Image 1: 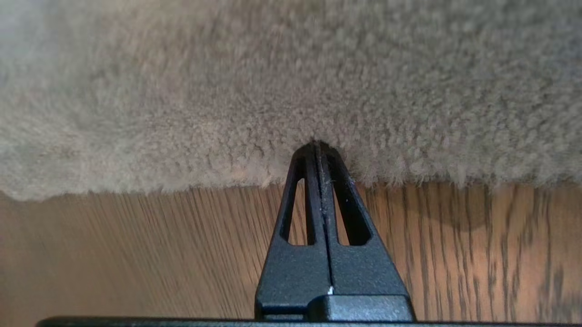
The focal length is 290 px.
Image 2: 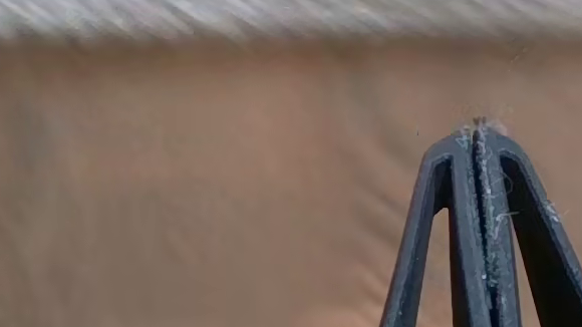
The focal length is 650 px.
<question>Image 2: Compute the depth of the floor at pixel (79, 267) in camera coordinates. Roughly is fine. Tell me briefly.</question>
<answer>About 32cm from the camera.</answer>
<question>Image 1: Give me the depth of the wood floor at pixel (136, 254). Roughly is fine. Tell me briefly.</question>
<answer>The camera is 19cm from the wood floor at pixel (136, 254).</answer>
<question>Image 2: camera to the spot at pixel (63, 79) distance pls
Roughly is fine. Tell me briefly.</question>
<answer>29cm or so.</answer>
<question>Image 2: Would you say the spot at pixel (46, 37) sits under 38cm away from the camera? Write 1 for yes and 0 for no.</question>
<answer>1</answer>
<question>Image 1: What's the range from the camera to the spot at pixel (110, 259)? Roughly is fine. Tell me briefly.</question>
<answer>Close to 20cm.</answer>
